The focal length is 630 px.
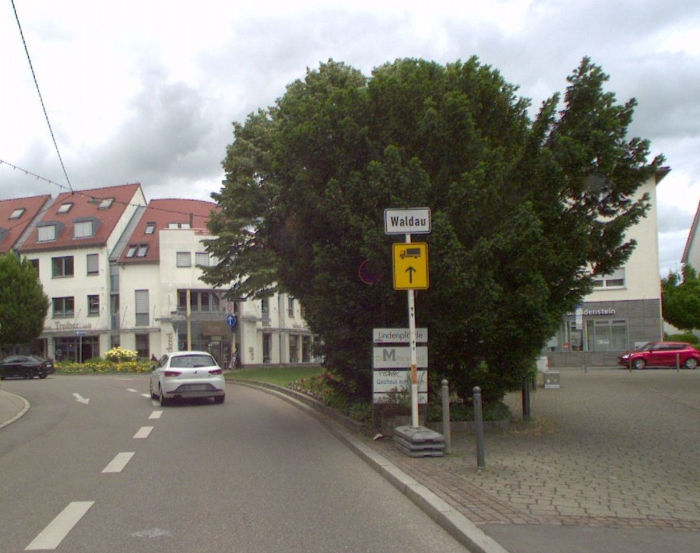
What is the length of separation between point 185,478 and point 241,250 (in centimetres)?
1985

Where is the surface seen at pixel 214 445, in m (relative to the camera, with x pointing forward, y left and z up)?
(9.27, 2.11, -2.55)

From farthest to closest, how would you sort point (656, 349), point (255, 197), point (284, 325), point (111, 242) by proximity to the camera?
point (284, 325) > point (111, 242) > point (656, 349) > point (255, 197)

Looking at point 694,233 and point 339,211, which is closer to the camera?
point 339,211

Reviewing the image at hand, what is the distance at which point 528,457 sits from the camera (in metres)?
7.95

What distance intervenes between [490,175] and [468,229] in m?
0.92

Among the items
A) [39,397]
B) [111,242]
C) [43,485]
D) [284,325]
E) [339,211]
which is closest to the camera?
[43,485]

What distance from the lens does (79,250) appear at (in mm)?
47332

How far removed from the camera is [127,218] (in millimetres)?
50844

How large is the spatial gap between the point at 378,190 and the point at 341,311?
2437 millimetres

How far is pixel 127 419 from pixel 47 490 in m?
7.00

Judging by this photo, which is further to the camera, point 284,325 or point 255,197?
point 284,325

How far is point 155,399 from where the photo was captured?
18062 millimetres

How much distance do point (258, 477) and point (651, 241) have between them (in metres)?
40.8

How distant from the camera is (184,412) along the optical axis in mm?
14260

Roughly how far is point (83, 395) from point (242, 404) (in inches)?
338

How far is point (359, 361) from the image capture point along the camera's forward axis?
10.8m

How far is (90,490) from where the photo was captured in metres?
6.42

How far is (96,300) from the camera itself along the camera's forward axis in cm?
4696

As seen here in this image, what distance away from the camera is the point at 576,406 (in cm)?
1568

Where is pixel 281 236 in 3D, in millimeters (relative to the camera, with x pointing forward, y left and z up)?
(12618, 1459, 781)

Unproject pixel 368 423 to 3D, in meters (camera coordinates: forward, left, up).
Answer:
(9.92, -0.20, -2.27)

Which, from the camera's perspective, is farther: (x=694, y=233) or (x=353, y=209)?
(x=694, y=233)
